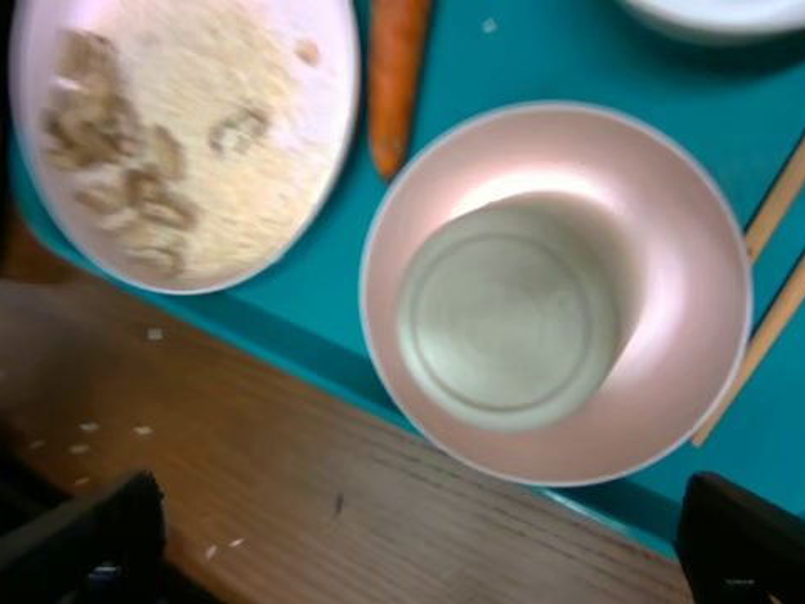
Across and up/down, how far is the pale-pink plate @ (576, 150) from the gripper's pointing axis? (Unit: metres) 0.050 to the right, 0.042 up
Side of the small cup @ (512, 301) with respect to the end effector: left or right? right
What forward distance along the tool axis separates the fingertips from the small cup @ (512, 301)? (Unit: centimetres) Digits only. 5.0
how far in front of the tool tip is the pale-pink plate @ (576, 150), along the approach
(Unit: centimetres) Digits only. 10.7
